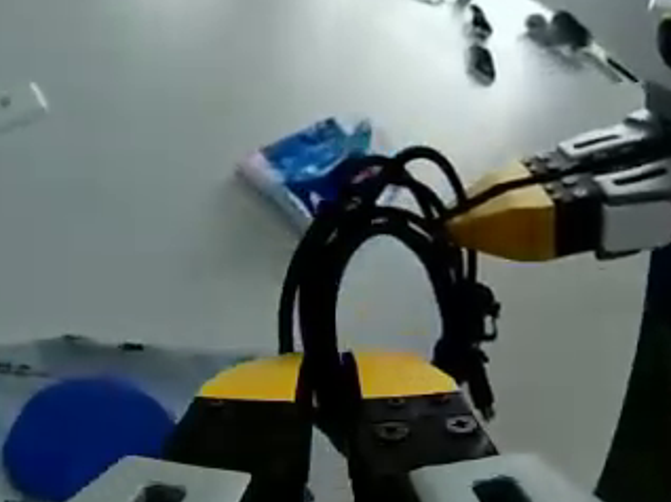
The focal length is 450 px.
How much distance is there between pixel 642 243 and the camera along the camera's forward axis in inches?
5.96

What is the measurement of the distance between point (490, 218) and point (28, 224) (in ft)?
0.998

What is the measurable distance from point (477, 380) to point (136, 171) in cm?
29.5

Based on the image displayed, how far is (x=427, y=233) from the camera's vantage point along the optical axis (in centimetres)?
18.4

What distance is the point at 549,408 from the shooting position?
328 mm

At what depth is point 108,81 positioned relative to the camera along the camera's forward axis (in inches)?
15.28

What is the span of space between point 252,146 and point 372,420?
0.354 m

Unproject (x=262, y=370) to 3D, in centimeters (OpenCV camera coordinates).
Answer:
(-1.7, 2.9, 10.4)

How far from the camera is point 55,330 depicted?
0.243 meters

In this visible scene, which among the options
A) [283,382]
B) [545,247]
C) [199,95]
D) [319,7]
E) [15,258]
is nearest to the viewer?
[283,382]

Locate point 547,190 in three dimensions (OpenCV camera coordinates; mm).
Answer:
(88, -22, 170)

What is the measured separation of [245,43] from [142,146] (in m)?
0.236

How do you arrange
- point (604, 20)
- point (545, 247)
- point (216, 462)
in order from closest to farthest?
point (216, 462), point (545, 247), point (604, 20)

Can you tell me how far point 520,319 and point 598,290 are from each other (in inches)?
5.55

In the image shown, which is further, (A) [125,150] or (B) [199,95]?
(B) [199,95]

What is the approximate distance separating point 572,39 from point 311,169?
101.9 centimetres

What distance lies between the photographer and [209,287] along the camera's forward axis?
0.997 feet

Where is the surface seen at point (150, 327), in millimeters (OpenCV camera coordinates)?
(-118, 54, 271)

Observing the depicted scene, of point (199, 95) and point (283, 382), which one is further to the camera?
point (199, 95)

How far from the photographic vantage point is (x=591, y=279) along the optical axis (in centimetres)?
44.6

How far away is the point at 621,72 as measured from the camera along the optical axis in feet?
3.720

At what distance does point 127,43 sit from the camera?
1.427 feet

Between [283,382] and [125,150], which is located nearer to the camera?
[283,382]
